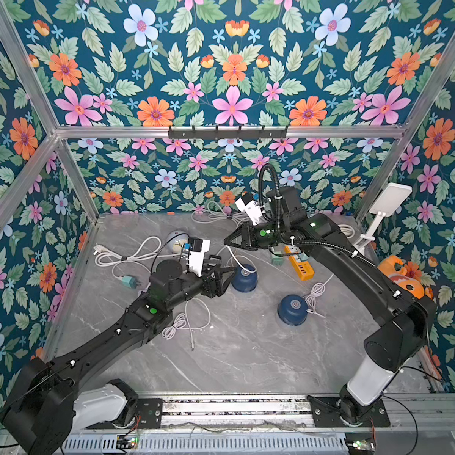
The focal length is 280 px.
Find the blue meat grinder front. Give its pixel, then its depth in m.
(292, 308), 0.829 m
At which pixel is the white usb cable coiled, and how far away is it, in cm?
(317, 289), 96.6 cm
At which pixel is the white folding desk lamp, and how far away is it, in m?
(384, 204), 0.868 m
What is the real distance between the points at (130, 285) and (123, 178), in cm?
43.5
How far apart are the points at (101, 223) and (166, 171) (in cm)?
38.9
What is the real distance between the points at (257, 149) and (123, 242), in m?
0.641
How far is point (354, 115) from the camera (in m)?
0.926
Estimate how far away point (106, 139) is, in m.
0.981
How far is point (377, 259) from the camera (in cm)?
114.3
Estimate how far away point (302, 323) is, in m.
0.849
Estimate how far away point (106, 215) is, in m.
1.241
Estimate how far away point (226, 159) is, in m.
1.059
